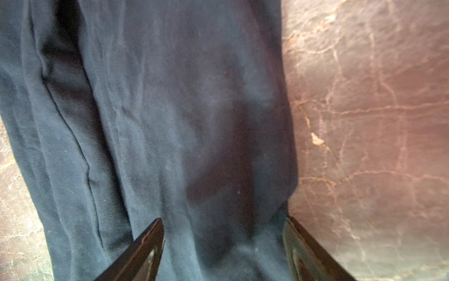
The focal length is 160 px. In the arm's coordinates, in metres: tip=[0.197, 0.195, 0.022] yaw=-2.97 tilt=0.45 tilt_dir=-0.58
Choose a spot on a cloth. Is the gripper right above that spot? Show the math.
Cloth: at (145, 109)
Where the gripper would land: (224, 224)
Offset right in the image ≈ -0.051 m
Offset up in the image ≈ 0.066 m
Image right, in the arm's axes = (cos(yaw), sin(yaw)) = (cos(-2.97), sin(-2.97)) = (-0.985, -0.171)
Image up, in the arm's axes = (-sin(yaw), cos(yaw)) = (0.171, -0.985)
Move = offset right · image right + offset up · image up = -0.051 · (-0.985, -0.171) + 0.066 · (0.171, -0.985) = (0.062, -0.056) m
Target = tip + move = (0.197, 0.195) + (0.062, -0.056) = (0.259, 0.139) m
Distance to move = √(0.062² + (-0.056)²) = 0.084 m
Lined up (within 0.02 m)? 0.084 ≥ 0.02, so no
